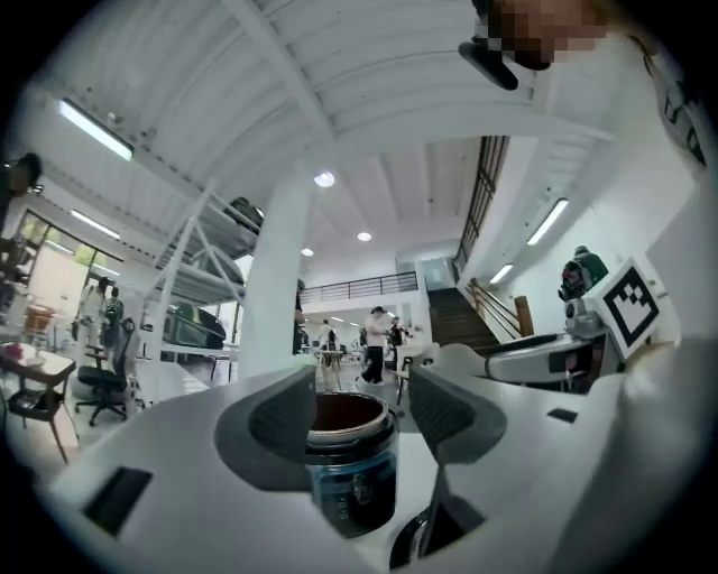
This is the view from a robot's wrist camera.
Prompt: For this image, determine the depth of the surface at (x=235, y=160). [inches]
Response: 54.6 in.

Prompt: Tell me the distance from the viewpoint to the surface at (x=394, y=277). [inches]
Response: 271.8 in.

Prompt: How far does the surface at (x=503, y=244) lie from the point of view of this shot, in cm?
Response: 275.8 cm.

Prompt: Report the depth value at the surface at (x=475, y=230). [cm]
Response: 361.5 cm.

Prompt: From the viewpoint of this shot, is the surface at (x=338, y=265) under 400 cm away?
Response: No.

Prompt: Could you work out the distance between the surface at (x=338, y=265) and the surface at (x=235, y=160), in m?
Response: 6.224 m.

